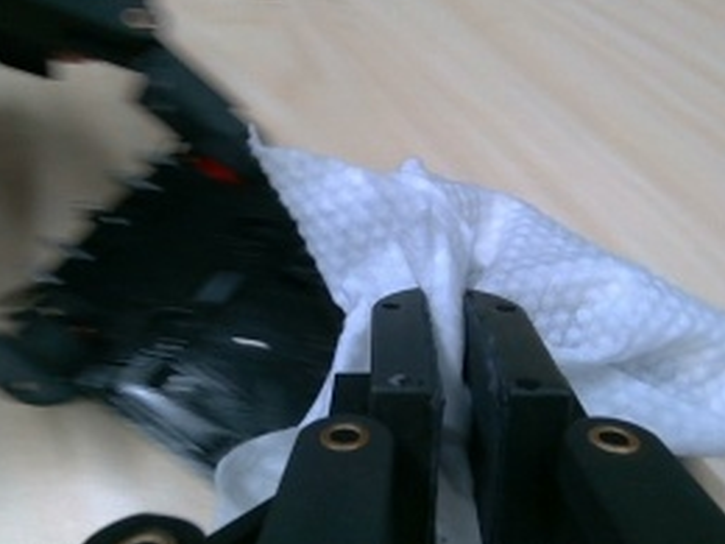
Tell me the distance from the viewpoint to the white wet wipe seen at column 612, row 338.
A) 7.4 inches
B) 14.8 inches
C) 1.9 inches
D) 3.8 inches
D

Is the surface at column 503, row 26 nearer than 20 inches to the camera or not?
A) Yes
B) No
A

Distance of the surface at column 400, row 400 from the lens?
A) 2.7 inches
B) 1.7 inches
C) 1.0 inches
D) 4.5 inches
A

How far into the scene is the surface at column 695, row 383, counting from the camera?
A) 3.8 inches
B) 1.8 inches
A

